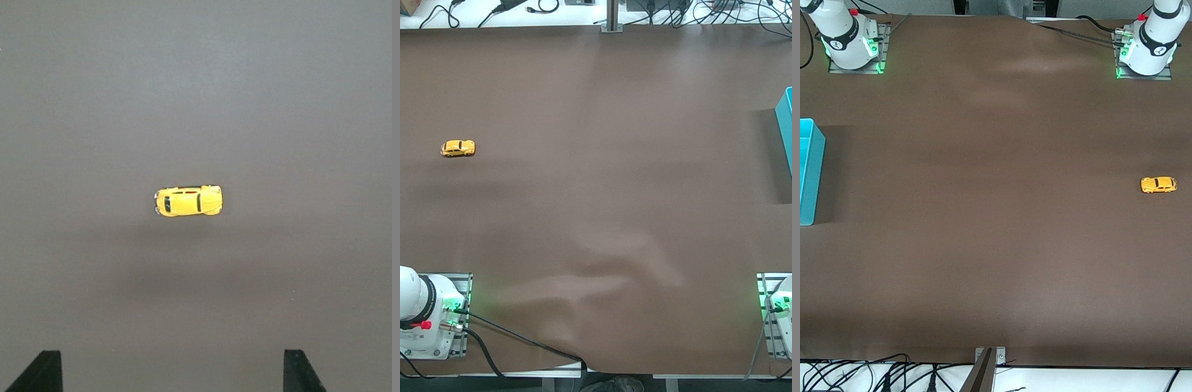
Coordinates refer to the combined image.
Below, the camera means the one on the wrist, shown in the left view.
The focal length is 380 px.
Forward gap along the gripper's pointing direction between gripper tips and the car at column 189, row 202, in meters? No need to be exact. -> ~0.44 meters
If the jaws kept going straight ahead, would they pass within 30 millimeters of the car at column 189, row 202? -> nope
